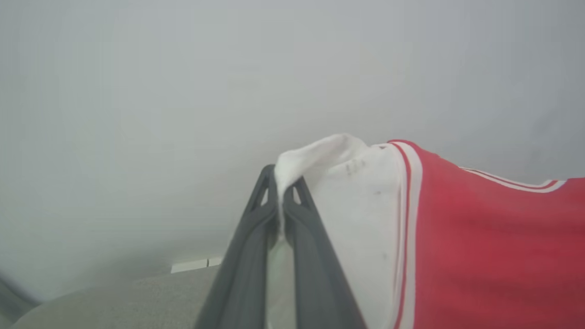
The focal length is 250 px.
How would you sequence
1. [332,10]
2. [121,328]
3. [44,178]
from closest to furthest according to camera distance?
1. [121,328]
2. [332,10]
3. [44,178]

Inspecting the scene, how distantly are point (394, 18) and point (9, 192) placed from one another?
840 millimetres

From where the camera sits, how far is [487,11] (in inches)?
16.68

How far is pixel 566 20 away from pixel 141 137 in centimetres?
85.1

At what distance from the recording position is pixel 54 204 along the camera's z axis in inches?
21.17

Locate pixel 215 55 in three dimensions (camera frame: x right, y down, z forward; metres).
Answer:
(-0.129, -0.182, 0.415)

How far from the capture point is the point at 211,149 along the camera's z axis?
0.51 meters

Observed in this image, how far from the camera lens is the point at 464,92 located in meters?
0.50

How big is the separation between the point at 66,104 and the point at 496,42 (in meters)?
0.79

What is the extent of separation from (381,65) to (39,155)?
26.61 inches

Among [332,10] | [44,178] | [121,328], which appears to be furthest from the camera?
[44,178]

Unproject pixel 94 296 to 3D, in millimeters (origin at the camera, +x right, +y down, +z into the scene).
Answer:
(-298, 200, 376)

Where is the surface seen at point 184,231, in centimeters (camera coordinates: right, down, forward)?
(-26.1, 16.3, 61.9)

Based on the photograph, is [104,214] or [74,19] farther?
[104,214]

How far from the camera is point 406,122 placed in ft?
1.72

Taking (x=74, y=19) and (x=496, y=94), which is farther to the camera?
(x=496, y=94)

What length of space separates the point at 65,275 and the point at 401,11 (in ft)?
2.99

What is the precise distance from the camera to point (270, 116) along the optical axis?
48.3 centimetres

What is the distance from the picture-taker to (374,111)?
50.2 centimetres

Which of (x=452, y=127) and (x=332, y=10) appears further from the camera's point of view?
(x=452, y=127)

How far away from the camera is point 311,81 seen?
0.46 metres

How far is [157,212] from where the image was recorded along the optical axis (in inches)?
22.76

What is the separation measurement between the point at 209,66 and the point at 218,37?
5.0 cm
